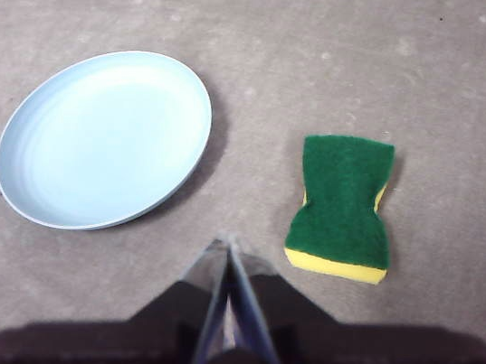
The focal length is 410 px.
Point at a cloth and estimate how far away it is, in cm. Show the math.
Location: (339, 204)
Edges: (333, 274), (359, 137)
Apparent size = √((359 - 333)² + (274 - 137)²) = 139 px
Physical size ≈ 10.4 cm
Depth = focal length × physical size / apparent size = 410 × 10.4 / 139 = 30.7 cm
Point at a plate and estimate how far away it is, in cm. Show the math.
Location: (104, 138)
Edges: (3, 195), (204, 88)
Apparent size = √((204 - 3)² + (195 - 88)²) = 228 px
Physical size ≈ 19.5 cm
Depth = focal length × physical size / apparent size = 410 × 19.5 / 228 = 35.1 cm
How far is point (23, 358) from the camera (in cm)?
5.2
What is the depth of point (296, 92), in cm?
39.2
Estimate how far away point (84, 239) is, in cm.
34.0
